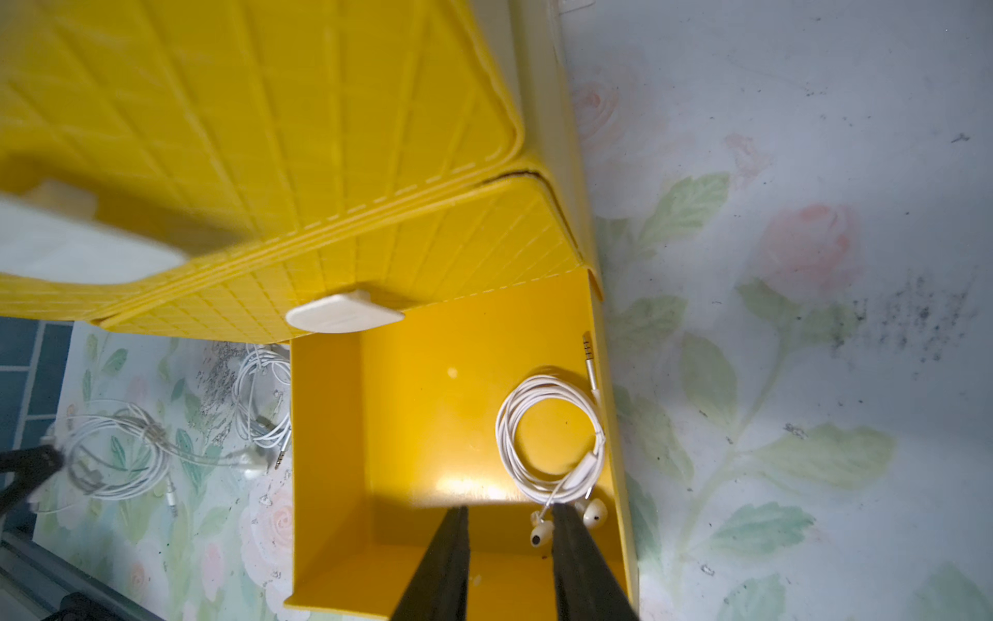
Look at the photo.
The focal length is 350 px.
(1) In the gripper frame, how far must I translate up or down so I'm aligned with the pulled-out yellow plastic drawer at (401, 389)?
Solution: 2.6 in down
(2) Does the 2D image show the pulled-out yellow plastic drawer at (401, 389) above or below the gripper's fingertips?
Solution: above
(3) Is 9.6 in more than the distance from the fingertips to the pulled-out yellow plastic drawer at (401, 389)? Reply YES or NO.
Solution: YES
